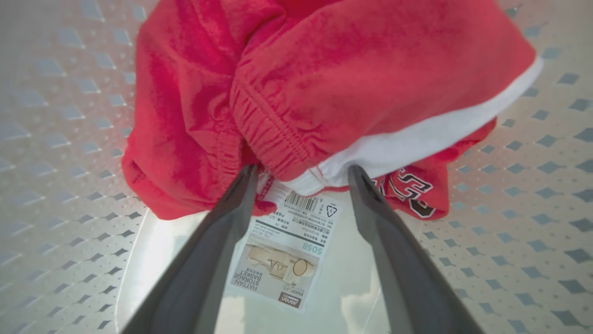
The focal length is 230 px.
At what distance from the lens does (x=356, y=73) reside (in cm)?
8.5

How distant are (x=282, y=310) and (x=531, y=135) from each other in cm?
18.9

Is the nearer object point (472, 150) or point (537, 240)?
point (537, 240)

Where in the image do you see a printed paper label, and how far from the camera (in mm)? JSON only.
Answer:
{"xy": [287, 246], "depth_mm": 170}

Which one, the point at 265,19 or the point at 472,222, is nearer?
the point at 265,19

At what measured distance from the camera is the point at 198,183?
0.12 metres

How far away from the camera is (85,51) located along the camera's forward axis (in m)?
0.08

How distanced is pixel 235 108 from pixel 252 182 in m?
0.03

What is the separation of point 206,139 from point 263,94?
0.04 meters

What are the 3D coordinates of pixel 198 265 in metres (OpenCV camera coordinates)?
(-0.027, 0.029, 0.061)

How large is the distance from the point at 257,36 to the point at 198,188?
82 mm

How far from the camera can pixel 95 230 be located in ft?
0.39

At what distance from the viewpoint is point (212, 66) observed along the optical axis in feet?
0.33

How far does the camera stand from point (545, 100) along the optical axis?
9.9cm

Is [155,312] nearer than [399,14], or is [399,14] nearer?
[155,312]

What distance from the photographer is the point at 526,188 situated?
11.0cm

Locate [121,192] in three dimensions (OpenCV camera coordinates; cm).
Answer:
(-10.0, 1.9, 12.6)

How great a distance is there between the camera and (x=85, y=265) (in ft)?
0.38
